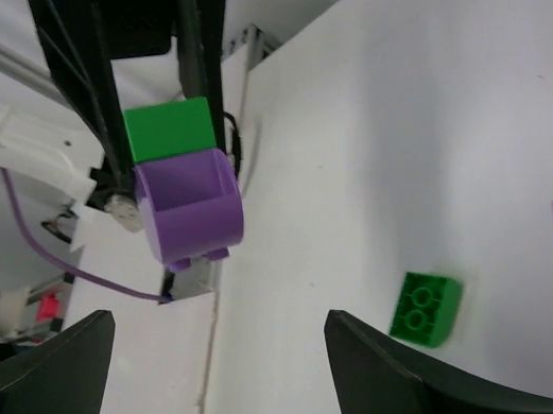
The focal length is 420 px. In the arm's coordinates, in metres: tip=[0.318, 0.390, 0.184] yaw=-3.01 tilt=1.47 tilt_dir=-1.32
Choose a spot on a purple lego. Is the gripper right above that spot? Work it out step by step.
Purple lego: pixel (189, 201)
Going straight down, the gripper lands at: (453, 403)
Error right in the image: about 0.011 m (as if seen from straight overhead; perspective puts the point's pixel left of the landing spot)
Error up in the image: about 0.035 m
Image right, in the arm's axes = (cos(yaw), sin(yaw)) = (cos(-3.01), sin(-3.01)) = (-0.991, -0.131)
Image up, in the arm's axes = (-sin(yaw), cos(yaw)) = (0.131, -0.991)
Move = error right * image right + error up * image up = 0.011 * (-0.991, -0.131) + 0.035 * (0.131, -0.991) = (-0.006, -0.036) m
Goal = tip + move = (0.318, 0.390) + (-0.006, -0.036) = (0.312, 0.354) m
Distance to move = sqrt((-0.006)^2 + (-0.036)^2) = 0.036 m
Lined up (within 0.02 m)? 0.036 >= 0.02, so no
